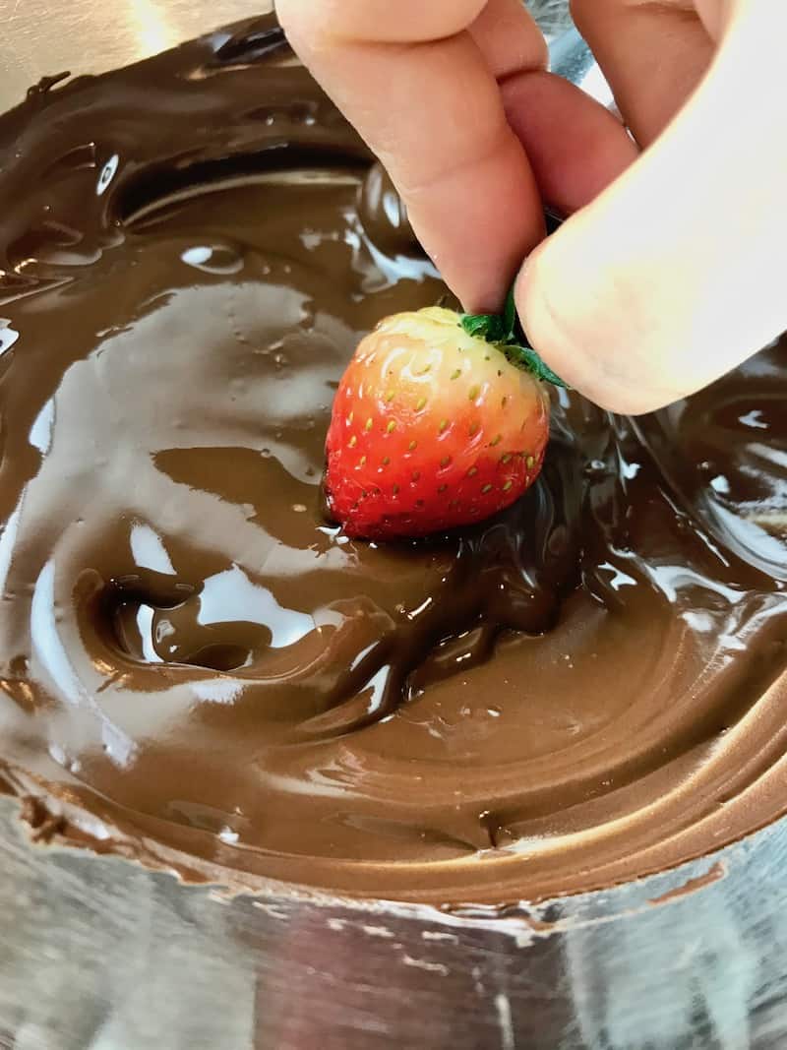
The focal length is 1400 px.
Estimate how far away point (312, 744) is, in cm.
18.8
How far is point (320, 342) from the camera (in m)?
0.22
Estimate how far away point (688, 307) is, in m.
0.14
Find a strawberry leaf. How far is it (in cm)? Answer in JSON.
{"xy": [510, 339], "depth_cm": 17.7}
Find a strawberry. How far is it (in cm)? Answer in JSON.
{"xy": [435, 424], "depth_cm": 17.9}
